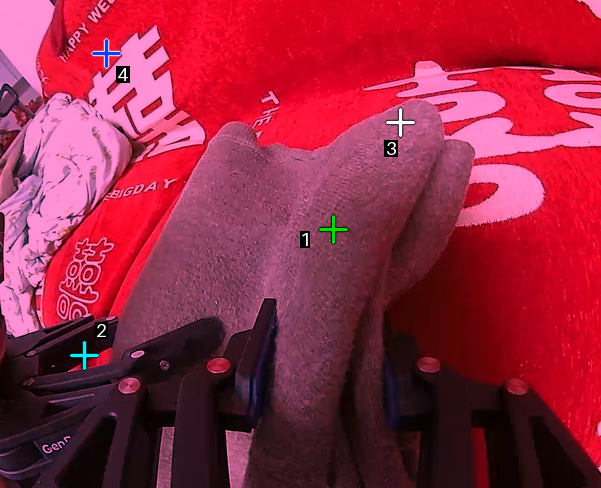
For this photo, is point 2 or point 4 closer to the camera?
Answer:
point 2
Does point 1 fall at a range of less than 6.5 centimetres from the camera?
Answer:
nope
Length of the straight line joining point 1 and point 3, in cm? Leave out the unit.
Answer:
5.9
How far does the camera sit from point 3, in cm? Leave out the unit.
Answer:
12.2
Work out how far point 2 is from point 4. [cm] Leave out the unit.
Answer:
70.8
